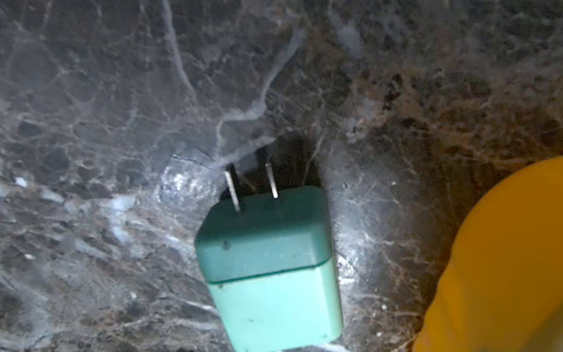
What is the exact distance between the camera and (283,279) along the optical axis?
10.3 centimetres

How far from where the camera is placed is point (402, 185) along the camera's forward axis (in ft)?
0.383

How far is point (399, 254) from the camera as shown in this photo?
0.415 ft

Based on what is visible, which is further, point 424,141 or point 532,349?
point 424,141

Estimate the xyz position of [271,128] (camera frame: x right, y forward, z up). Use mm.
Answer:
(-2, 116, 15)

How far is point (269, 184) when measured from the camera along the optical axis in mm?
123

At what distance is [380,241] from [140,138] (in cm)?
9.2

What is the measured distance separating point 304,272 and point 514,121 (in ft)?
0.282

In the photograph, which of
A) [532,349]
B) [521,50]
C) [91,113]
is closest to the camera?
[532,349]

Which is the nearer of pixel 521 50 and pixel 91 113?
pixel 521 50

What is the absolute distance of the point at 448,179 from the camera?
114 millimetres

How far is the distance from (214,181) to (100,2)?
60 millimetres

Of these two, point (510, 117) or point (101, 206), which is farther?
point (101, 206)

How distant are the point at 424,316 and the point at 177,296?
0.339ft

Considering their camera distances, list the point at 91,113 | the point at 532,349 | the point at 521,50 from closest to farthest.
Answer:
the point at 532,349, the point at 521,50, the point at 91,113

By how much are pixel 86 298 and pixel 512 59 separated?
0.179 m

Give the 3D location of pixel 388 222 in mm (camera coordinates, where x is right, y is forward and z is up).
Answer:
(41, 123, -17)

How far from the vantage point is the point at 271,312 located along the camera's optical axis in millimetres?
109

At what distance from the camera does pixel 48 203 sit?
0.445ft

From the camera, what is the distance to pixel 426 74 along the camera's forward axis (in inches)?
4.06

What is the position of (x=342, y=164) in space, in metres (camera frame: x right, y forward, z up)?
(0.022, 0.117, 0.004)

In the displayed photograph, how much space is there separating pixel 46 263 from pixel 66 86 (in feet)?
0.219

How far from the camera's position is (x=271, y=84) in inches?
4.36
